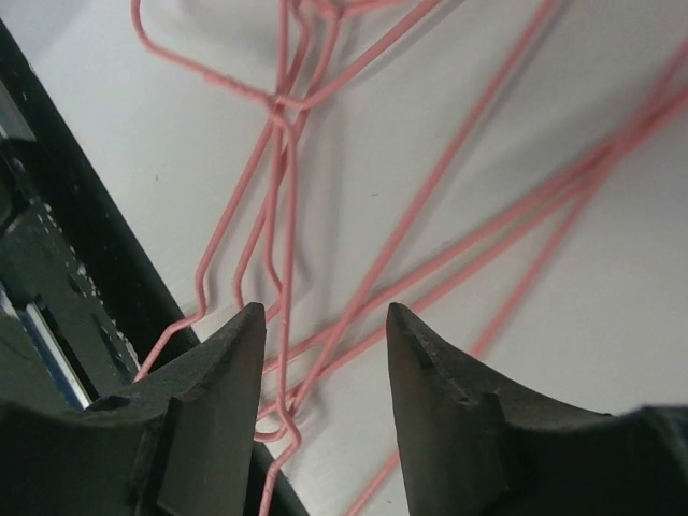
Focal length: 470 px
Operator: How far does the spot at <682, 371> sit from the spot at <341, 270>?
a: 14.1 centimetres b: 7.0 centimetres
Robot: a
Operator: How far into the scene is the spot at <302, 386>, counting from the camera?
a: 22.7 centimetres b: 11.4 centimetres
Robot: a
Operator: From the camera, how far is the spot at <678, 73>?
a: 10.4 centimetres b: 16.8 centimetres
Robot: b
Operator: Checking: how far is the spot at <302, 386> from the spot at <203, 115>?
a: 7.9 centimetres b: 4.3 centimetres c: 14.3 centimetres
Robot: c
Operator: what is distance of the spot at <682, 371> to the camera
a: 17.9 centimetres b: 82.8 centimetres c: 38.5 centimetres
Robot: a
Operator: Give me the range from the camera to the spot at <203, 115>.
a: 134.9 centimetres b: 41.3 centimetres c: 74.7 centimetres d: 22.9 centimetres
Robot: d
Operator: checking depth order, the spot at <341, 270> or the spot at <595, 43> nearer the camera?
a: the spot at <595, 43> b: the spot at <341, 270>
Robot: a
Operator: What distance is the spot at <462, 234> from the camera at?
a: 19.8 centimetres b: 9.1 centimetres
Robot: a
